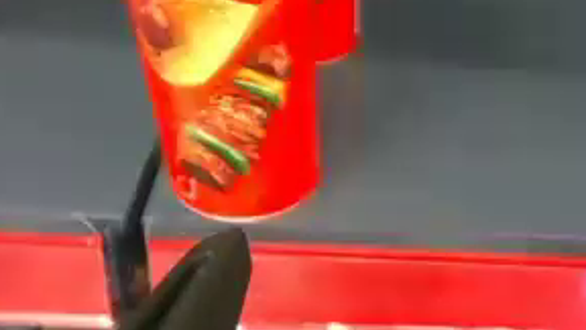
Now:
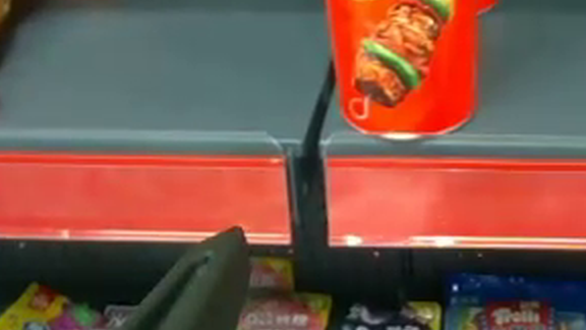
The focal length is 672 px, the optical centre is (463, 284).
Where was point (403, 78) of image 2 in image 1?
[232, 163]
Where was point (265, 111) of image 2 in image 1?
[88, 182]
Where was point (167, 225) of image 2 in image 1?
out of view
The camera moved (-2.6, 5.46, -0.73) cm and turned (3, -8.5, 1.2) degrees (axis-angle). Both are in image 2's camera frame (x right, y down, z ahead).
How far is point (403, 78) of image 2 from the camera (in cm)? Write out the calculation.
In image 1: (232, 163)
Lens distortion: small
Without the rotation = (232, 163) rotated by (-3, 8.5, -1.2) degrees = (338, 207)
Parallax in y = 207 - 78 = 129 px
Pixels from centre = 207 - 284 = -77 px
Depth = (focal length · move down - pixels from centre · move ahead) / parallax = (672 · 5.46 - (-77) · (-0.73)) / 129 = (3669.12 - 56.21) / 129 = 3612.91 / 129 = 28.0 cm
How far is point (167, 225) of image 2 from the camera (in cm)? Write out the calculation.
In image 1: out of view, so can't triangulate
Depth by eye ≈ 31.5 cm
